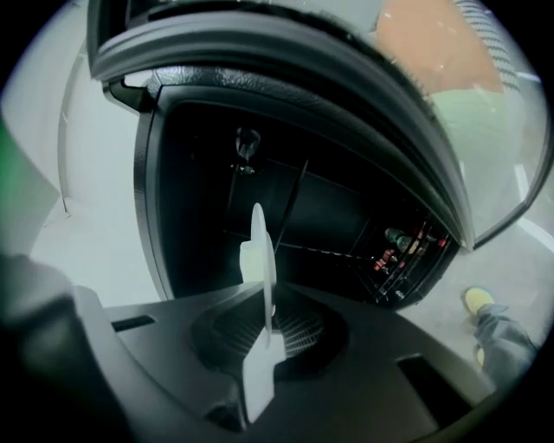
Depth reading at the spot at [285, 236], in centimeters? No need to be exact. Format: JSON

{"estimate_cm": 46}

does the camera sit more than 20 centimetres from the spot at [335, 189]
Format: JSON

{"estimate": true}

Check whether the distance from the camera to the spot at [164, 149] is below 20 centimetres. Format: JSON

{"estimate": true}

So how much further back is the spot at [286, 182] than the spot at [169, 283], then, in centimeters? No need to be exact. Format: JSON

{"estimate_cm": 23}

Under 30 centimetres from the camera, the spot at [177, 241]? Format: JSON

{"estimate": true}

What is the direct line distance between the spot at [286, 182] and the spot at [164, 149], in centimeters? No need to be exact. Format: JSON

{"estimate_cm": 32}

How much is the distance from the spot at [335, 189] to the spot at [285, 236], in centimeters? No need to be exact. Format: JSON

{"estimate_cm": 23}

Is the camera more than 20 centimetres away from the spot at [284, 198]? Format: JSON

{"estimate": true}

